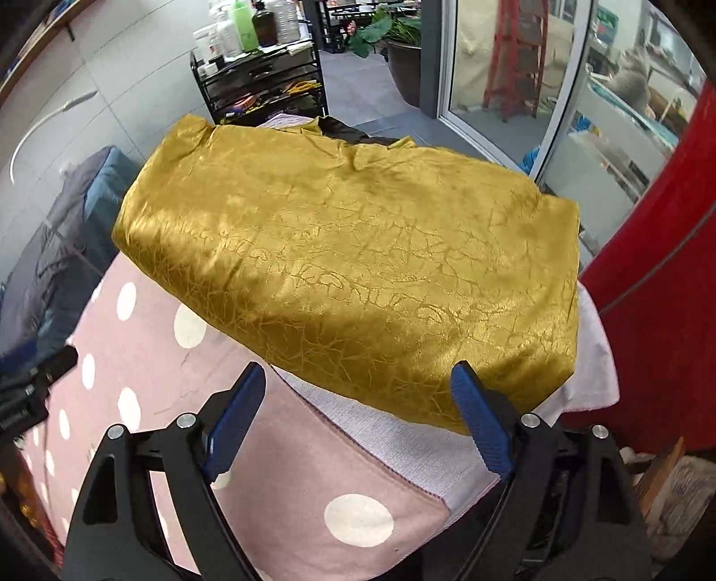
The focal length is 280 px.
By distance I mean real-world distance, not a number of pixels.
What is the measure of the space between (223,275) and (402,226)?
0.481ft

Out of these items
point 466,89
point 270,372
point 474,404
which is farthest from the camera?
point 466,89

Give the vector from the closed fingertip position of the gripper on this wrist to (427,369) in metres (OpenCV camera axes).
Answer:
(0.045, 0.014, 0.040)

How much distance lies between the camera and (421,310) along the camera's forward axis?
0.172 m

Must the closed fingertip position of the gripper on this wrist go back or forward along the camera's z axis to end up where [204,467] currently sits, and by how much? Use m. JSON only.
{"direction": "back", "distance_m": 0.072}

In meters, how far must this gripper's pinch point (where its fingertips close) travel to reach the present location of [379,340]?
0.048

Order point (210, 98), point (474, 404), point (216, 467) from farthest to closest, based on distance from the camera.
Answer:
point (210, 98) → point (474, 404) → point (216, 467)

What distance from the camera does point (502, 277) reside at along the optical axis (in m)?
0.174

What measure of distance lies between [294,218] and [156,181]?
0.731 feet

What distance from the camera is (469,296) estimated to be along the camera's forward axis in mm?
171

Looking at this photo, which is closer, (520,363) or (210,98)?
(520,363)

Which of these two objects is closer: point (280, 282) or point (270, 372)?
point (280, 282)

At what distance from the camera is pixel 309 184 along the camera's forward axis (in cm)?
22.6

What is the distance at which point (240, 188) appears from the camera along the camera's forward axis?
23.7 centimetres

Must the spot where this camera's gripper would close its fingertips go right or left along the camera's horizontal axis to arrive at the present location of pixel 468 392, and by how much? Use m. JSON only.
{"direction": "right", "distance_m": 0.043}

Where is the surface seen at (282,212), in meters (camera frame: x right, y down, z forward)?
(-0.061, -0.065, 0.214)

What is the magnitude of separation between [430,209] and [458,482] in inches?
10.14

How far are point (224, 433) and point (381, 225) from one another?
0.166 meters

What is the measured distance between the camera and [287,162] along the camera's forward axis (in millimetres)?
247

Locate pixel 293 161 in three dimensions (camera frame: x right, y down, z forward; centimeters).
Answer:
(-6.4, -13.1, 24.8)

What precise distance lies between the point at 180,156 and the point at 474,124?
173.8 centimetres

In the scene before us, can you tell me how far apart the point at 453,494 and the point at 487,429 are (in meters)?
0.212

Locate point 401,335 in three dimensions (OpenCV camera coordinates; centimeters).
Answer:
(2.8, 2.8, 17.2)

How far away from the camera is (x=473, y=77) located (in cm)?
121.6

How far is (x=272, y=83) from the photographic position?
562mm

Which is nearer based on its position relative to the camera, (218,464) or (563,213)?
(218,464)

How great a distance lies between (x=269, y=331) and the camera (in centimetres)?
19.9
